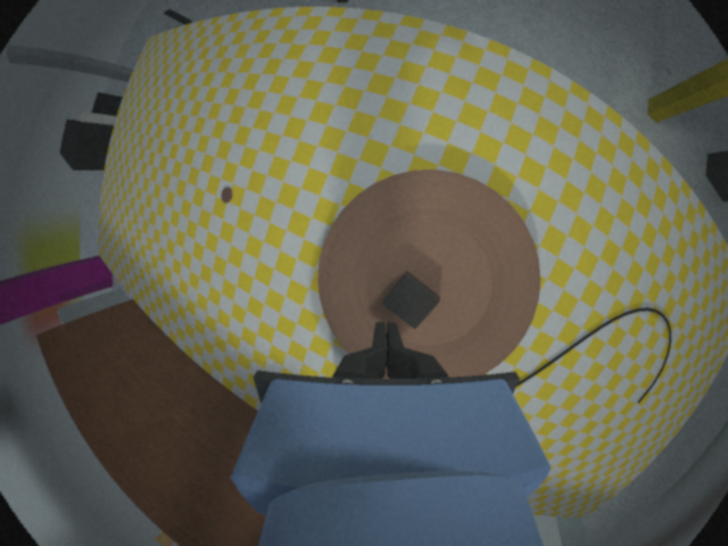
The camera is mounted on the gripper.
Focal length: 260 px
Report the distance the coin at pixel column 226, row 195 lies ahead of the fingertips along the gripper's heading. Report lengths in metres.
About 0.180 m along the axis.
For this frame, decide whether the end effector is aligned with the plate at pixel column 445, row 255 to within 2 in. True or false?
false
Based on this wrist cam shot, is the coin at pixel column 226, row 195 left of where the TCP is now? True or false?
true
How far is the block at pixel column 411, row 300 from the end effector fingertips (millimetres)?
That's about 98 mm.
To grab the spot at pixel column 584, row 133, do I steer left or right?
The spot at pixel column 584, row 133? right.
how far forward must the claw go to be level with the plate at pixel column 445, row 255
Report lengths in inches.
4.2 in ahead.
